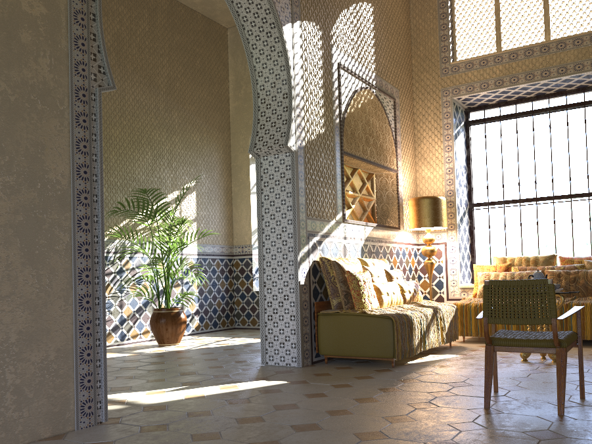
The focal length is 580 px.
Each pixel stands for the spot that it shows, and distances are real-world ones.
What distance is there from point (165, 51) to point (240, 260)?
5364 mm

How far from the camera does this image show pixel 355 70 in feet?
34.4

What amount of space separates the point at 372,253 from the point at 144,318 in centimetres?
527

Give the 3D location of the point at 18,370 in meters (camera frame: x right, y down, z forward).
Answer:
(-2.23, 1.19, 4.62)

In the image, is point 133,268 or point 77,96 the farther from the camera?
point 133,268

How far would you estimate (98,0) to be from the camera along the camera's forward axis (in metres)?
5.63

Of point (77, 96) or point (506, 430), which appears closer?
point (506, 430)

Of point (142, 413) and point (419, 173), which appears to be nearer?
point (142, 413)

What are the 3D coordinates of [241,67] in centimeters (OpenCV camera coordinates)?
(-143, -404, 1551)

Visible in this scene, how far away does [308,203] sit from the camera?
873 cm

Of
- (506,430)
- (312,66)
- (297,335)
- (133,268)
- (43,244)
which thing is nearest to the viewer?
(506,430)

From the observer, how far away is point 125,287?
12099 mm

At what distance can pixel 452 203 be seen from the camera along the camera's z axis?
40.2 feet

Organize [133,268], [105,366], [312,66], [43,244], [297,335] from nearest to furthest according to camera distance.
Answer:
[43,244], [105,366], [297,335], [312,66], [133,268]

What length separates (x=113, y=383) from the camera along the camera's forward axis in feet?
24.0

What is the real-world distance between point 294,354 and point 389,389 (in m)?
2.14

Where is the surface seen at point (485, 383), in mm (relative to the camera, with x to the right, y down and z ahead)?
(1814, 1546, 5468)

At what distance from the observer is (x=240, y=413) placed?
5.47 m

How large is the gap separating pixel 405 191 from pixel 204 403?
7377 millimetres

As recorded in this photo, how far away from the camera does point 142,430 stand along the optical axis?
4.94 m

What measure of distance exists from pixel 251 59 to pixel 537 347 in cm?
574

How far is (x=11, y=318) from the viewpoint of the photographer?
4615mm

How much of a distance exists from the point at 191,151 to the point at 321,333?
7.26 meters
